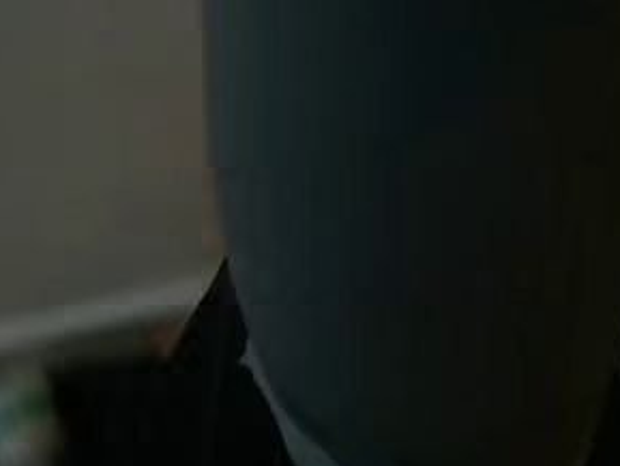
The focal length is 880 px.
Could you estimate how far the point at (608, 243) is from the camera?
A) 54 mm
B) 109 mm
A)
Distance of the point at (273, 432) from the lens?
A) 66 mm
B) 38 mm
A)
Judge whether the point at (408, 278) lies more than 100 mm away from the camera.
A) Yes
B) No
B)
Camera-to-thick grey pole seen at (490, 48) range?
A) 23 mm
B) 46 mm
B)
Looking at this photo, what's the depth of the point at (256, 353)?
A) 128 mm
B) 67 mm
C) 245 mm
B)
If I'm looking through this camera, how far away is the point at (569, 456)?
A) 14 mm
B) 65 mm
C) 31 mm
B)
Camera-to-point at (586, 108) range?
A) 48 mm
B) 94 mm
A)
